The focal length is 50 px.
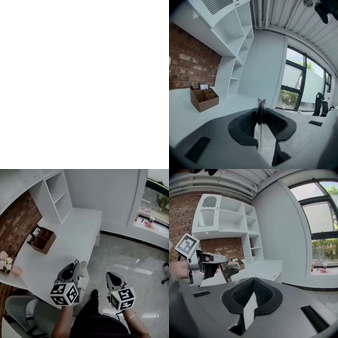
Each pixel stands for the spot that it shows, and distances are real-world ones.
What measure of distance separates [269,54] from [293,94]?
4.840ft

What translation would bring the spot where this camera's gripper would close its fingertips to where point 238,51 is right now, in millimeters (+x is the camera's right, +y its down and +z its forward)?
(-222, -465, 439)

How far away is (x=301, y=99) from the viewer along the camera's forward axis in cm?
125.9

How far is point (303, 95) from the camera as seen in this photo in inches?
49.13

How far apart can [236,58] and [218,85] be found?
0.417 m

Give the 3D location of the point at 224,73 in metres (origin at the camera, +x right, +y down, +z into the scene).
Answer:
(-0.357, -0.130, 0.576)

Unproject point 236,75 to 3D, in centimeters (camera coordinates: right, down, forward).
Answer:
(-29.7, -15.4, 83.7)

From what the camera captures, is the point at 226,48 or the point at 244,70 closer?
the point at 226,48

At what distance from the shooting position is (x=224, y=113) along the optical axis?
330 millimetres

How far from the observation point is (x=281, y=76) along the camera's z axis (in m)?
1.060

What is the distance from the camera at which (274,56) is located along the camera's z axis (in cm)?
105.8

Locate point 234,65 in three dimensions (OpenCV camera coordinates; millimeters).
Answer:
(-336, -329, 830)

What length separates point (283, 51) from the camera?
40.82 inches

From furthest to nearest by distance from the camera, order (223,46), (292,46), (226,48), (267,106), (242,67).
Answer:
(292,46) > (267,106) > (242,67) > (226,48) > (223,46)

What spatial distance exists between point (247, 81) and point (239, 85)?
202 millimetres

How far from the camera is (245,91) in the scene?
1.119 meters

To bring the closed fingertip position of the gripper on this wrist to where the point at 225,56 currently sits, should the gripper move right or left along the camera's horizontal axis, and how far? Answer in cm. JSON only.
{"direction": "left", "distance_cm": 39.3}

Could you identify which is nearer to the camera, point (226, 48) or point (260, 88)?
point (226, 48)

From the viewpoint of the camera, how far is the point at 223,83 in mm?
578

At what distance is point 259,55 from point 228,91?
0.997 metres

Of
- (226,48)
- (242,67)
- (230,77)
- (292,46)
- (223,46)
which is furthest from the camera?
(292,46)

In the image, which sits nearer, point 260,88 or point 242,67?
point 242,67

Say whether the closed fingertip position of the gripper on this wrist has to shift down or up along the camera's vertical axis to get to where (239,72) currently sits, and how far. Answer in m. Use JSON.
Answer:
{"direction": "up", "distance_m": 0.251}

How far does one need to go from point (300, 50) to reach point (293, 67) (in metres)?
0.889

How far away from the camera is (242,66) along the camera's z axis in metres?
0.827

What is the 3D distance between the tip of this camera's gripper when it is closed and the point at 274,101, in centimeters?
112.6

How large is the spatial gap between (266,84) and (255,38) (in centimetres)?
127.0
